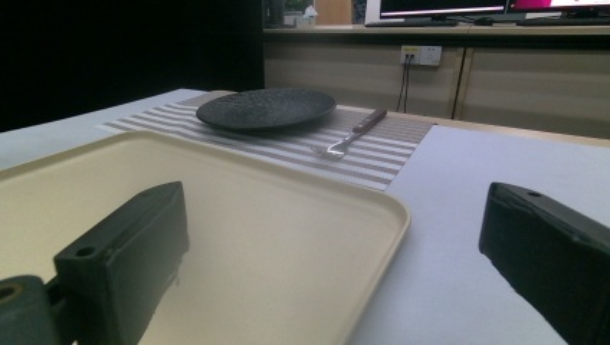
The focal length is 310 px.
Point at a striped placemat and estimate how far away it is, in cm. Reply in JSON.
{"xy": [380, 153], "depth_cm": 35.7}
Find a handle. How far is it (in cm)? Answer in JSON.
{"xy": [369, 121], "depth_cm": 42.8}
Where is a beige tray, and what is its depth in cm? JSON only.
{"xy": [297, 233], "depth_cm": 22.6}
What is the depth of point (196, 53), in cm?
117.0
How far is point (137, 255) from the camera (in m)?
0.064
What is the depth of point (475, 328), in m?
0.158
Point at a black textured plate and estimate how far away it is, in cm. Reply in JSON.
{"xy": [269, 108], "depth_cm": 50.4}
